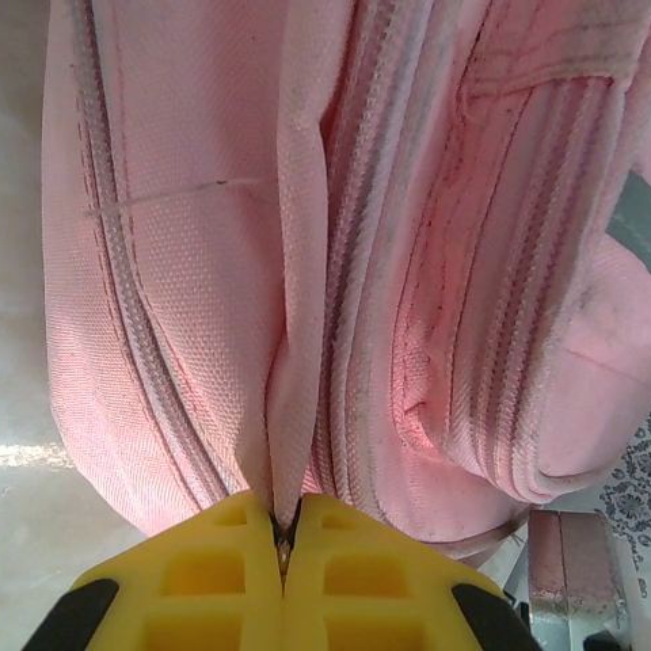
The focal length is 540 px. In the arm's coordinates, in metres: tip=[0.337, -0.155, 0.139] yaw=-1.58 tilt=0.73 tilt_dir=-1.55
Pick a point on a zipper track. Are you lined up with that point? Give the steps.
Zipper track: pixel (176, 430)
Where the gripper would land if lowered vertically: (220, 470)
Error right in the image: about -0.005 m
Error up in the image: about 0.009 m
Image right, in the arm's axes = (cos(yaw), sin(yaw)) = (cos(-1.58), sin(-1.58)) = (-0.009, -1.000)
Image up, in the arm's axes = (-sin(yaw), cos(yaw)) = (1.000, -0.009)
Move = error right * image right + error up * image up = -0.005 * (-0.009, -1.000) + 0.009 * (1.000, -0.009) = (0.009, 0.005) m
New position = tip + move = (0.337, -0.155) + (0.009, 0.005) = (0.346, -0.150) m
Distance to move = sqrt(0.009^2 + 0.005^2) = 0.010 m
Lined up (within 0.02 m)? 0.010 < 0.02, so yes
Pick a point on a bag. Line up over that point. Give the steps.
Bag: pixel (339, 277)
Where the gripper would land if lowered vertically: (220, 470)
Error right in the image: about 0.019 m
Error up in the image: about 0.040 m
Image right, in the arm's axes = (cos(yaw), sin(yaw)) = (cos(-1.58), sin(-1.58)) = (-0.009, -1.000)
Image up, in the arm's axes = (-sin(yaw), cos(yaw)) = (1.000, -0.009)
Move = error right * image right + error up * image up = 0.019 * (-0.009, -1.000) + 0.040 * (1.000, -0.009) = (0.040, -0.019) m
New position = tip + move = (0.337, -0.155) + (0.040, -0.019) = (0.377, -0.174) m
Distance to move = sqrt(0.040^2 + (-0.019)^2) = 0.044 m
Lined up to begin with (within 0.02 m)? 0.044 >= 0.02, so no
